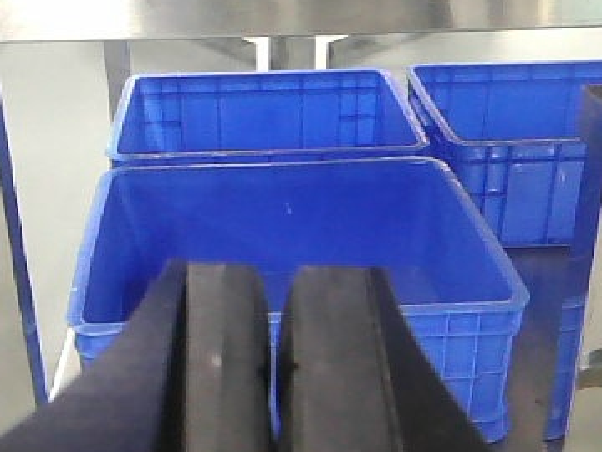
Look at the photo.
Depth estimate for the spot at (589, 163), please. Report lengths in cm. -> 59.4 cm
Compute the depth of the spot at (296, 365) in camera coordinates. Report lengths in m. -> 0.094 m
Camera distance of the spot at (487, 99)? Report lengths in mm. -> 1317 mm
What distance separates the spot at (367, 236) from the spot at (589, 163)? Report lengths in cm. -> 48.5 cm
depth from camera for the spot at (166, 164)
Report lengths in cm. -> 101.5 cm
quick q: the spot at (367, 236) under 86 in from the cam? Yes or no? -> yes
